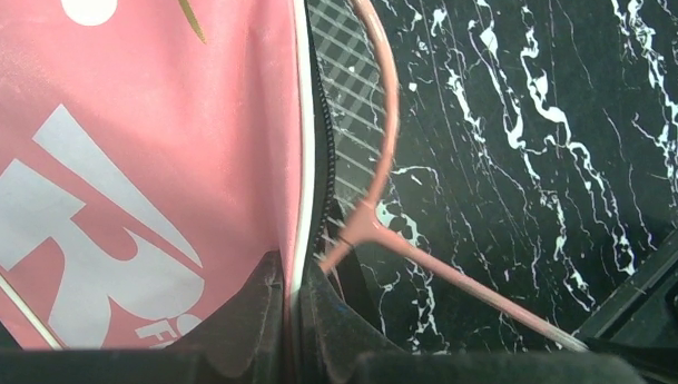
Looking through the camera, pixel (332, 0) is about 315 mm away.
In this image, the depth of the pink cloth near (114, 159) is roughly 237 mm.
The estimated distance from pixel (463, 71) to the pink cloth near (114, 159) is 252 mm.
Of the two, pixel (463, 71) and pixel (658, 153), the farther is pixel (658, 153).
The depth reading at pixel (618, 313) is 453 mm.
